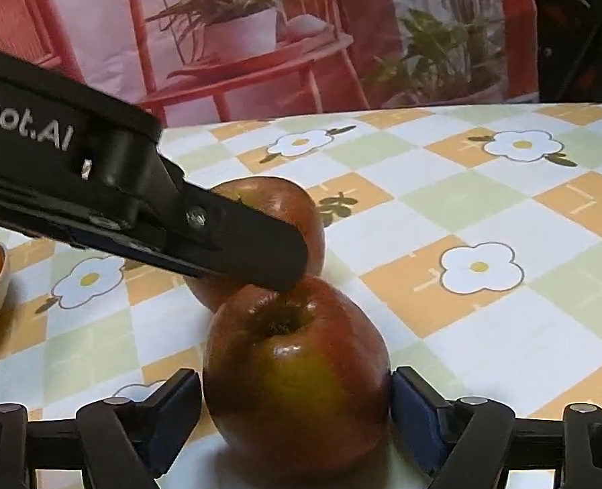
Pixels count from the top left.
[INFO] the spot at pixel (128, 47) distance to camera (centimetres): 83.0
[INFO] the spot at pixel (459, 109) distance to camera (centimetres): 39.7
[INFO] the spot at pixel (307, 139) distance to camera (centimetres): 41.2
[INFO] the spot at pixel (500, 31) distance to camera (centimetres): 103.5
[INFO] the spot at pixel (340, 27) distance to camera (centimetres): 94.1
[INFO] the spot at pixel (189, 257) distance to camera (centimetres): 11.1
